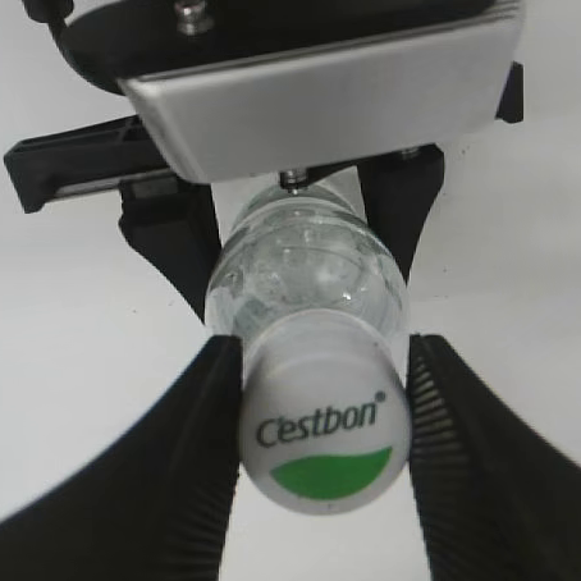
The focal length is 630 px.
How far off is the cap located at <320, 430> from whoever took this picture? 10.1 centimeters
